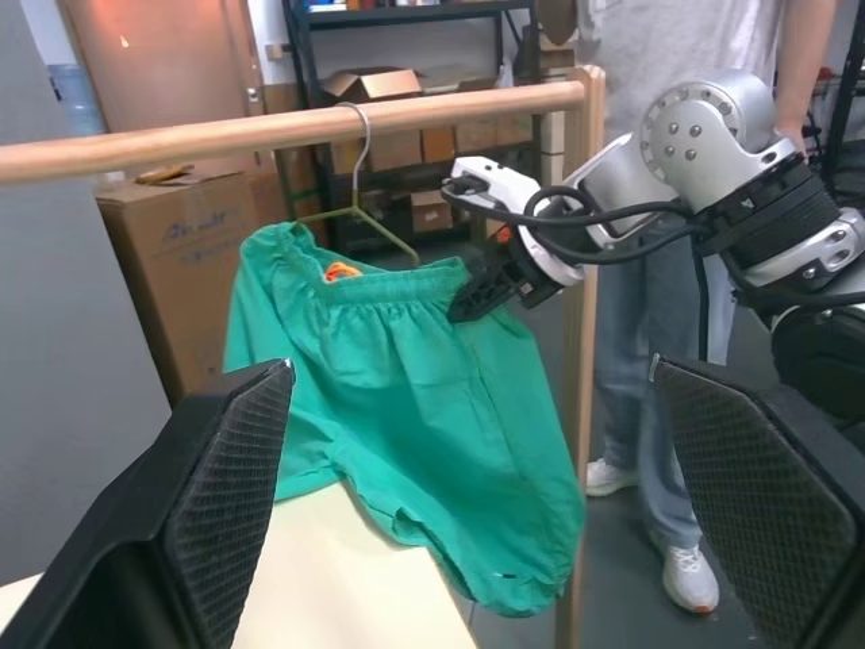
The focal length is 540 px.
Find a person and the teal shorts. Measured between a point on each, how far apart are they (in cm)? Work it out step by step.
Person: at (662, 337), depth ≈ 103.4 cm
Teal shorts: at (421, 391), depth ≈ 43.5 cm
Gap across the image ≈ 45.6 cm
Depth gap = 103.4 − 43.5 = 59.9 cm
Distance = √(gap across the image² + depth gap²) = √(45.6² + 59.9²) = 75.3 cm
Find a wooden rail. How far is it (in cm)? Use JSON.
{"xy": [270, 130], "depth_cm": 40.5}
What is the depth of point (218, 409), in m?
0.075
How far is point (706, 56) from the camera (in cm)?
86.9
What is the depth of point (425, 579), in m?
0.390
